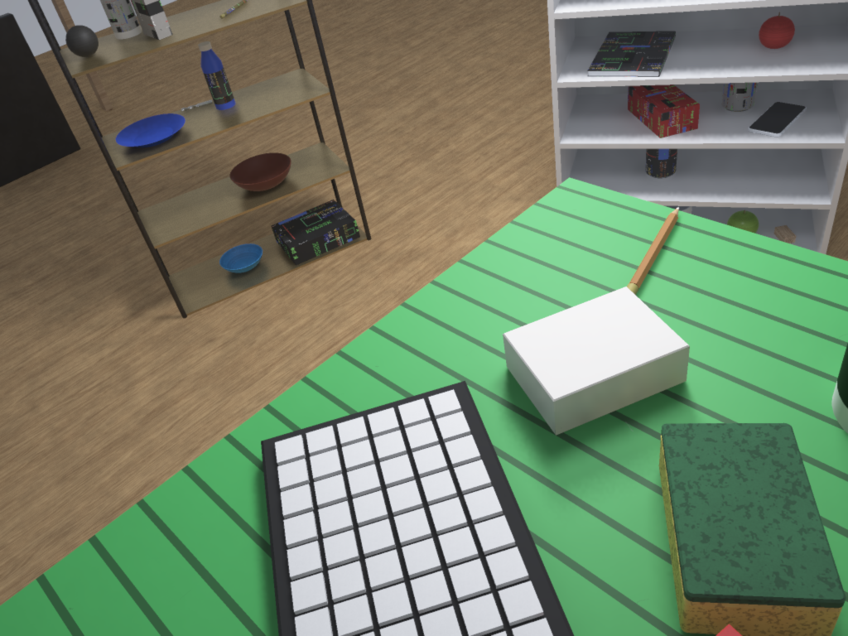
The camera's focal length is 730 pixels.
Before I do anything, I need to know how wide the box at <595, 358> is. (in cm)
I'd estimate 9.4 centimetres.
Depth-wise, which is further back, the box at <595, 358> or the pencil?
I'd go with the pencil.
